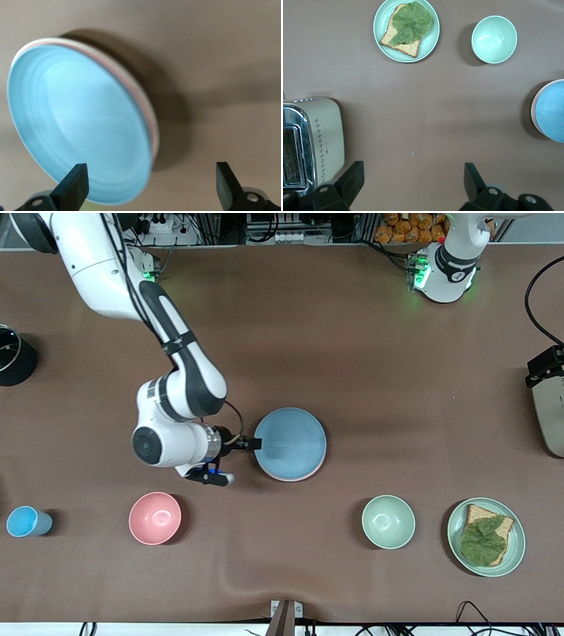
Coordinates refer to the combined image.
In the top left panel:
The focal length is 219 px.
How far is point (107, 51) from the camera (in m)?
0.23
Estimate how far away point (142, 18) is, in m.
0.20
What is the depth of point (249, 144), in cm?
22.5
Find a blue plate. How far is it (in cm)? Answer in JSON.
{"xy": [76, 119], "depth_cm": 27.2}
